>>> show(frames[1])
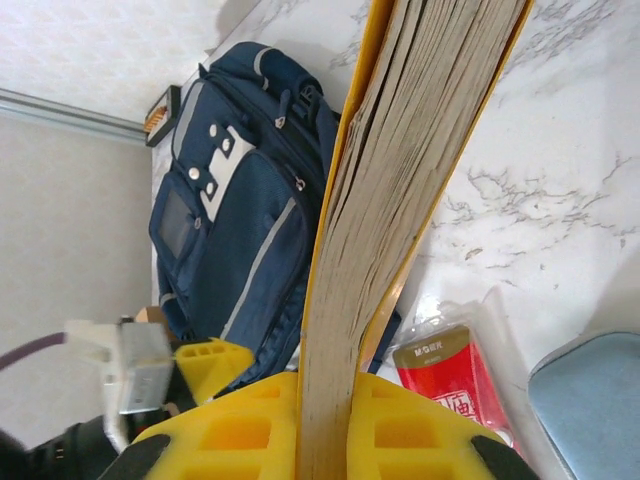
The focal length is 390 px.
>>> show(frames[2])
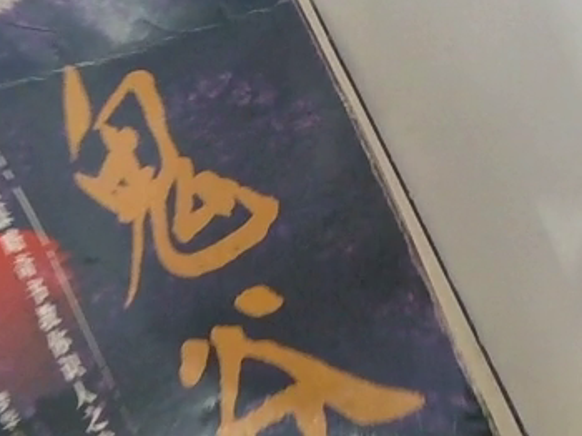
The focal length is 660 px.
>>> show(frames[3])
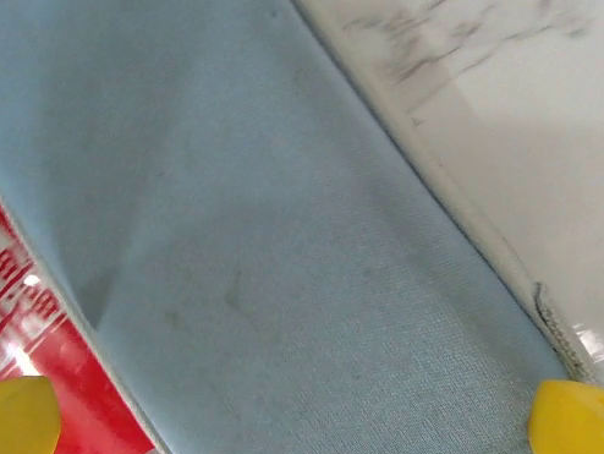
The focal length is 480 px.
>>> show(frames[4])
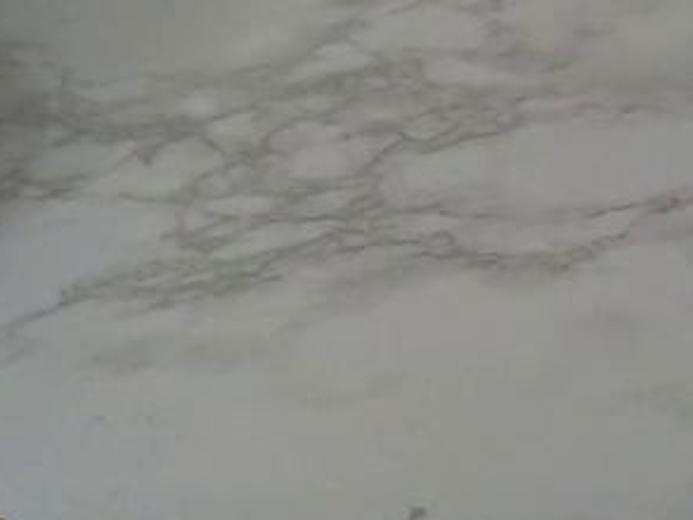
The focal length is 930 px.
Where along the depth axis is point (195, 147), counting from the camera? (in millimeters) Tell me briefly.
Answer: Its depth is about 346 mm.
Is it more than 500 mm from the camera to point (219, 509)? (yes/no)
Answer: No
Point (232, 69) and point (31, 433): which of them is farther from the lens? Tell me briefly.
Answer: Looks like point (232, 69).
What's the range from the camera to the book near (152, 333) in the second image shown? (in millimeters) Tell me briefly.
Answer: 123 mm.
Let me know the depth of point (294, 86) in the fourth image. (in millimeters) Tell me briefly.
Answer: Estimated at 371 mm.
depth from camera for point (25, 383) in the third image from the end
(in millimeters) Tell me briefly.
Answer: Depth: 135 mm.
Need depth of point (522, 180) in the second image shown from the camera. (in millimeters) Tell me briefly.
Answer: About 123 mm.
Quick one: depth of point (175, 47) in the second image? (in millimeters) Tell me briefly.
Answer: I'd say 113 mm.
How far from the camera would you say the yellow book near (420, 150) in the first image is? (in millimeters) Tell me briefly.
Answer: Close to 74 mm.
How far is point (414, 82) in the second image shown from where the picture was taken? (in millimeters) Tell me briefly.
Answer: I'd estimate 128 mm.
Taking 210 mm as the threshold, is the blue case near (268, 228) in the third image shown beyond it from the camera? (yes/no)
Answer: No
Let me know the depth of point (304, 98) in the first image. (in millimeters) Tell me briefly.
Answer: I'd estimate 387 mm.
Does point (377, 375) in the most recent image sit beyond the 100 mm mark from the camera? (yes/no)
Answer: Yes
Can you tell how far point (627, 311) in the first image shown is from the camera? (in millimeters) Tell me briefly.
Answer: Around 222 mm.
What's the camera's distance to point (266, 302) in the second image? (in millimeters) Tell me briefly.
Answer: 116 mm or so.
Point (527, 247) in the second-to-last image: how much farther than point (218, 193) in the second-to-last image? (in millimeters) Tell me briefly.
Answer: I'd say 23 mm.
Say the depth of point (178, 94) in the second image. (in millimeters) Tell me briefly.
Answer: 114 mm, roughly.
